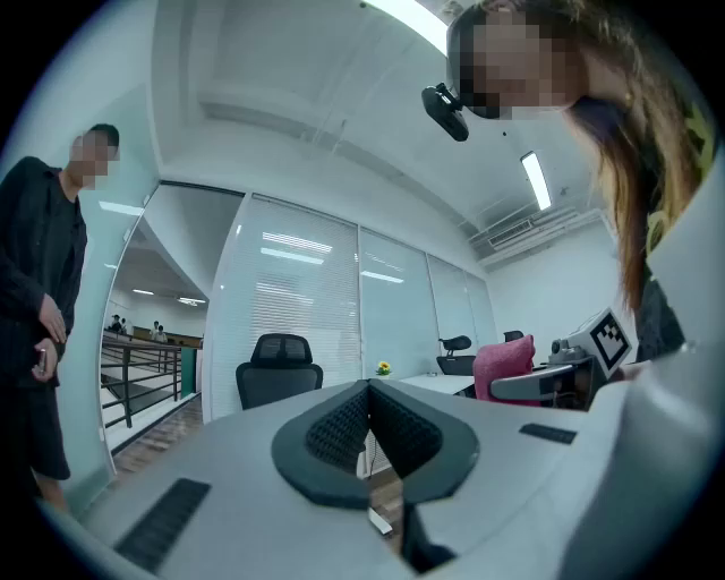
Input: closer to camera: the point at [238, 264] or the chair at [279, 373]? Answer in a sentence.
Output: The chair at [279, 373] is closer to the camera.
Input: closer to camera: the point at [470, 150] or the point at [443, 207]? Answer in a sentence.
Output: The point at [470, 150] is closer to the camera.
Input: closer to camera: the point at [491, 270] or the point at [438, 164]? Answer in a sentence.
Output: The point at [438, 164] is closer to the camera.
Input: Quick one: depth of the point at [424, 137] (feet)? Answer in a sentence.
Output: It's 5.6 ft away.
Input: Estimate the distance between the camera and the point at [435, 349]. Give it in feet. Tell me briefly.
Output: 6.0 ft.
